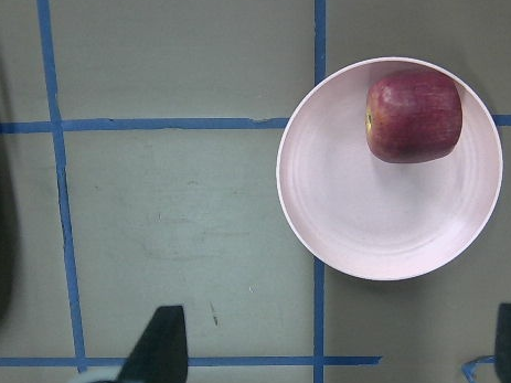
Give the lateral move that would center the gripper on the plate located at (382, 217). I need it in centimeters. Digits only. Count left as positive. -5.5
